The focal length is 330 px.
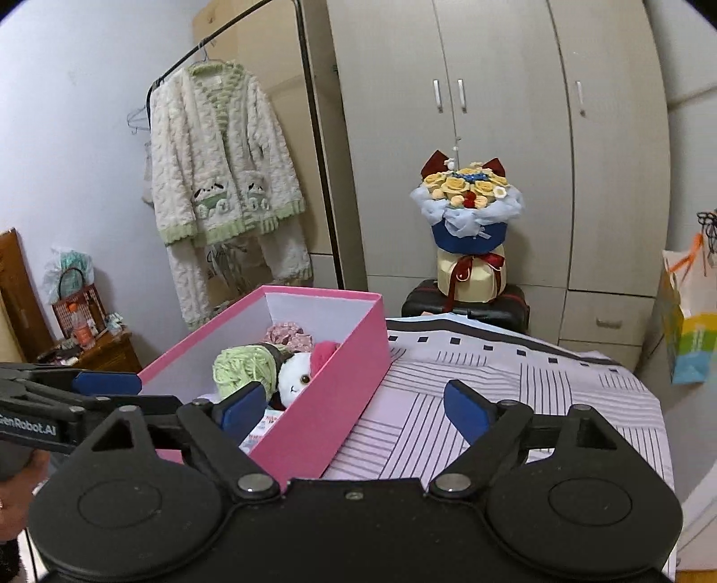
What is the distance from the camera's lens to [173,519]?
0.041m

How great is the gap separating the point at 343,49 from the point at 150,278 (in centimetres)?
132.1

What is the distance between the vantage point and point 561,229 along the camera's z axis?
0.833 meters

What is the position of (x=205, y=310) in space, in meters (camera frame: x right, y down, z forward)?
(-0.523, -0.003, 1.094)

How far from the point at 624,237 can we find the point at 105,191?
199.0 centimetres

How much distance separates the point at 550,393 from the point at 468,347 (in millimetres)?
151

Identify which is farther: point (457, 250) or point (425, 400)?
point (457, 250)

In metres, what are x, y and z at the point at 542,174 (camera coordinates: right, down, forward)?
(0.540, -0.392, 0.787)

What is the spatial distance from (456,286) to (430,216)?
0.210 meters

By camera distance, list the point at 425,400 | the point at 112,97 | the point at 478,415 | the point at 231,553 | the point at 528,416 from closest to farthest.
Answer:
the point at 231,553, the point at 528,416, the point at 478,415, the point at 425,400, the point at 112,97

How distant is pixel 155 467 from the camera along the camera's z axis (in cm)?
5.5

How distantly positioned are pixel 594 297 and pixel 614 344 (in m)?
0.206

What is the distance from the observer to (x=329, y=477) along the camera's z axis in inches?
12.33

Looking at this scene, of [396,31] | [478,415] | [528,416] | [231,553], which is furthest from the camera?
[396,31]

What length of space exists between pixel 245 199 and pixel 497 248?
82.4 cm

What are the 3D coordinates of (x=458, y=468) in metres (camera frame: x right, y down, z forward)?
(0.021, 0.032, 0.060)

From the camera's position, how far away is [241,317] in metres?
0.466

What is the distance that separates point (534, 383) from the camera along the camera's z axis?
0.388m

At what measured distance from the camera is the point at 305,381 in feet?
1.178

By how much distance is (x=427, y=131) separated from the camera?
876 mm

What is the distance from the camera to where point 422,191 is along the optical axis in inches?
29.28

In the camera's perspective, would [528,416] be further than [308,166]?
No

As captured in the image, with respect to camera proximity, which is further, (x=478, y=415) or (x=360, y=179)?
(x=360, y=179)
